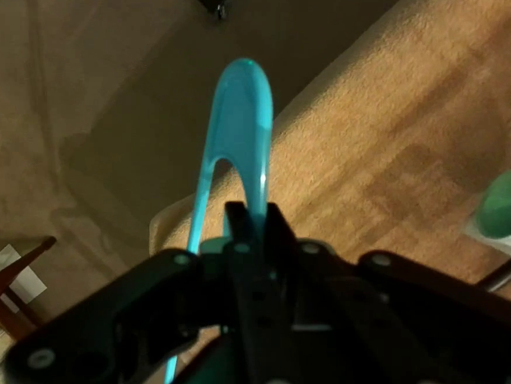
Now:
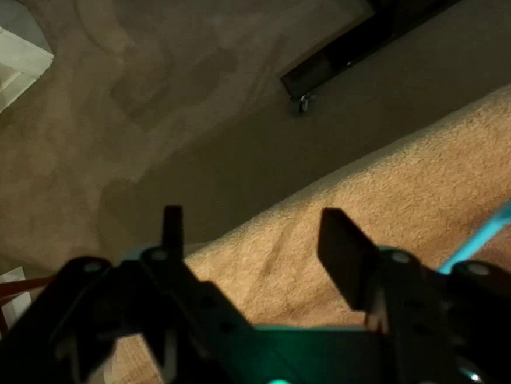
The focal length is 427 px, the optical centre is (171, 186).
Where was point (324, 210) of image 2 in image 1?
moved
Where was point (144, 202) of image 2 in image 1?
[103, 149]
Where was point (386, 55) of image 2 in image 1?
out of view
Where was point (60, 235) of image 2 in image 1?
[35, 203]
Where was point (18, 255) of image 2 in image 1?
[2, 235]
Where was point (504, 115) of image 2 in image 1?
[405, 37]
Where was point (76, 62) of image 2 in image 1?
out of view
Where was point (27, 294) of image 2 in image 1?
[27, 268]
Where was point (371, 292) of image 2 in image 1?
on the gripper
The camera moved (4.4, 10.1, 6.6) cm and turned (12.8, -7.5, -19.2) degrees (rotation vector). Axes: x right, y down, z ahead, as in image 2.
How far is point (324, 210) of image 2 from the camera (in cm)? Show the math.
In image 1: it moved, so can't triangulate
Estimated depth ≈ 16.4 cm
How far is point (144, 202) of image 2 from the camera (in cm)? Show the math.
In image 1: (103, 149)
Lens distortion: small
Without the rotation = (103, 149) rotated by (-12.8, 7.5, 19.2) degrees = (159, 232)
Disparity in y = 232 - 202 = 30 px
Pixels from centre = 232 - 186 = 46 px
Depth = (focal length × move down - pixels from centre × move ahead) / disparity = (427 × 10.1 - 46 × 6.6) / 30 = (4312.7 - 303.6) / 30 = 4009.1 / 30 = 133.6 cm
